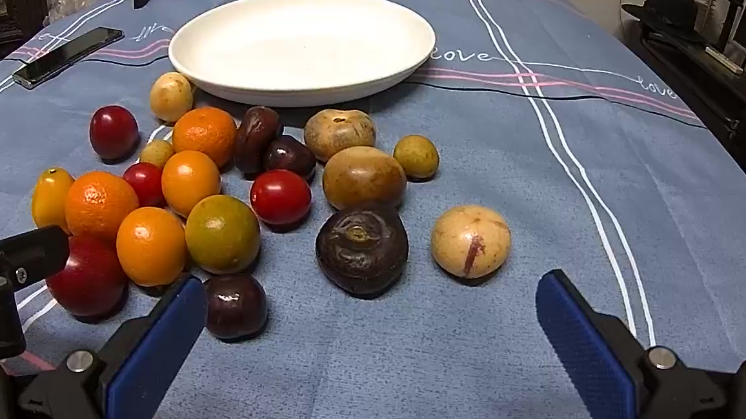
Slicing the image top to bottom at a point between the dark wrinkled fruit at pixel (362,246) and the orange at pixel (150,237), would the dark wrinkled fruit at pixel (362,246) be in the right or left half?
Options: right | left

right

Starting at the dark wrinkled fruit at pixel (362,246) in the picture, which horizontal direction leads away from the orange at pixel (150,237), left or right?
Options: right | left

right

